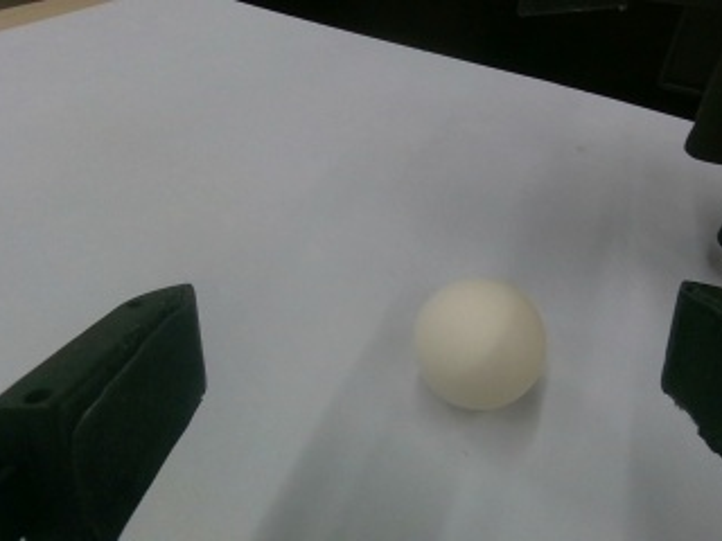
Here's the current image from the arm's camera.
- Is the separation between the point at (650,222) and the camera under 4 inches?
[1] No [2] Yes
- 1
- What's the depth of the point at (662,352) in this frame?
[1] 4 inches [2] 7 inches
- 2
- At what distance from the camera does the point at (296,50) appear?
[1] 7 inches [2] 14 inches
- 2
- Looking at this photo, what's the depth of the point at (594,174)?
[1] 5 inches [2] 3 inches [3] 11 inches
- 3
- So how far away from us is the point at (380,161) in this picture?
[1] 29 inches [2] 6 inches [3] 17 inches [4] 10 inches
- 4
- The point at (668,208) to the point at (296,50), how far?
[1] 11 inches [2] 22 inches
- 1
